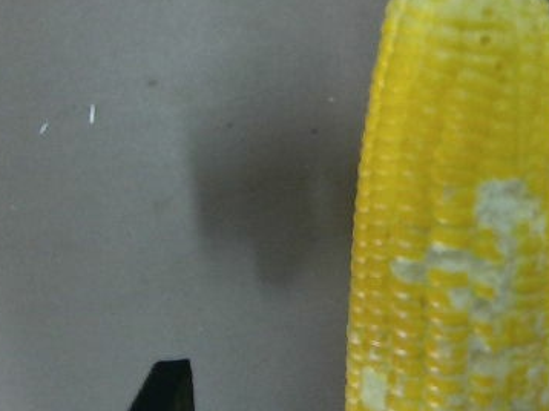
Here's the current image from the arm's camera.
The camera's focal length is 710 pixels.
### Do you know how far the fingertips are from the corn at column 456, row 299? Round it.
3 cm

